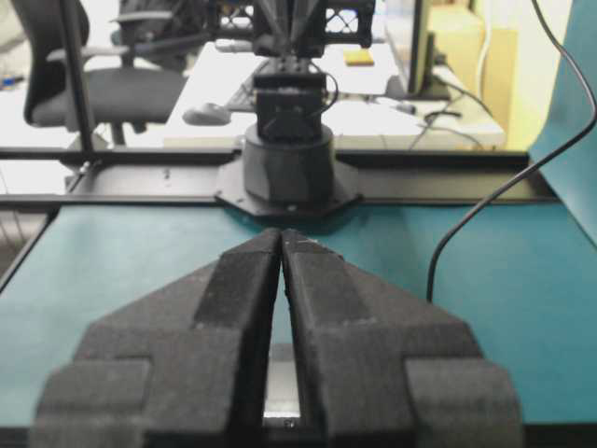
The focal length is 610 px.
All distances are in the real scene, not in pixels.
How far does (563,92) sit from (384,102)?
0.515 metres

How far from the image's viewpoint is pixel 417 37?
1.204 metres

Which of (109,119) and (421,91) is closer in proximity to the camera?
(421,91)

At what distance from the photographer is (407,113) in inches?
45.97

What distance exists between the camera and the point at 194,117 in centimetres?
108.0

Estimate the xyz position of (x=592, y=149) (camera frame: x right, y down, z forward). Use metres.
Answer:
(0.348, -0.095, 0.705)

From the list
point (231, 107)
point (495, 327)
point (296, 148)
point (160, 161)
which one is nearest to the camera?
point (495, 327)

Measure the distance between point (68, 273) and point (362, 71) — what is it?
3.222 ft

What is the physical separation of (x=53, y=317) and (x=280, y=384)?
8.97 inches

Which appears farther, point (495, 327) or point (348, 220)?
point (348, 220)

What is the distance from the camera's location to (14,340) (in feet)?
1.759

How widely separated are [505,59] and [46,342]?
1723 millimetres

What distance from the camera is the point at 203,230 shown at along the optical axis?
0.710 m

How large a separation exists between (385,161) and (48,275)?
48.3 cm

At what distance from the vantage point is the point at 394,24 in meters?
1.410

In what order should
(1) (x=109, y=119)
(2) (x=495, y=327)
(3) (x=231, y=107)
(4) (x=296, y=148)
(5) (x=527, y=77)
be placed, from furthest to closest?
(5) (x=527, y=77) → (1) (x=109, y=119) → (3) (x=231, y=107) → (4) (x=296, y=148) → (2) (x=495, y=327)

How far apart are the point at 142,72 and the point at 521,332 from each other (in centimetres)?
159.5

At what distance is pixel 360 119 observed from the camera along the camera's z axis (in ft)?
3.718

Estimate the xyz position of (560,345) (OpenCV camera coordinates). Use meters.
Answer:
(0.243, 0.105, 0.554)

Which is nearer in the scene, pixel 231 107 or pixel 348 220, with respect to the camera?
pixel 348 220

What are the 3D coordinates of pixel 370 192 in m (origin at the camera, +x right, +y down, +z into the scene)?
(0.101, -0.051, 0.803)

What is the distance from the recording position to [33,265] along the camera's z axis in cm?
63.6

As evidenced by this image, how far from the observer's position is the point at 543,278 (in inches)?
25.56
